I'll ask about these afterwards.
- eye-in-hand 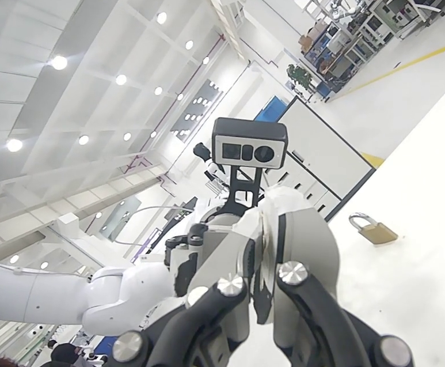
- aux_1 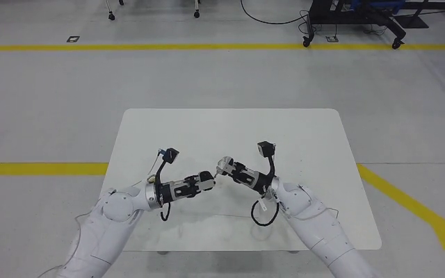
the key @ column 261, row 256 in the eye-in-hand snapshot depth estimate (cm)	11
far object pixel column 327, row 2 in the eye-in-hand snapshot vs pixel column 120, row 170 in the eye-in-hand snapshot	pixel column 120, row 170 in the eye-in-hand snapshot
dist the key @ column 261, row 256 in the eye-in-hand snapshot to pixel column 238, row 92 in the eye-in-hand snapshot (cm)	662
